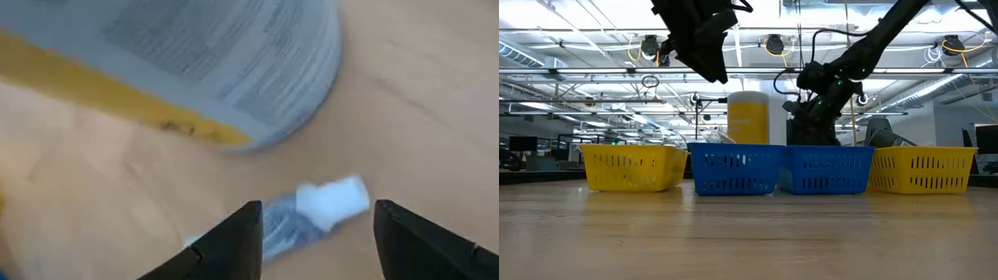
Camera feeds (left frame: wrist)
Query: how far is the tall canister @ (145, 26) away from the gripper tips
Report lengths in millimeters.
Result: 70 millimetres
